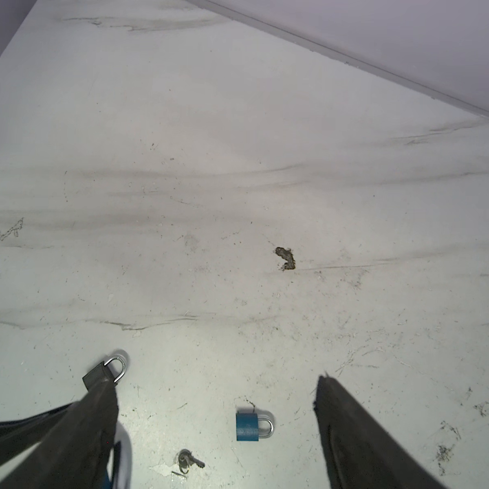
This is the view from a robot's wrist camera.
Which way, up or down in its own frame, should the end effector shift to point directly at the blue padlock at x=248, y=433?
down
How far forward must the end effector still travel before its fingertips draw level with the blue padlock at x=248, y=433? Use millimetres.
~116 mm
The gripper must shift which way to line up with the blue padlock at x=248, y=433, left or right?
right
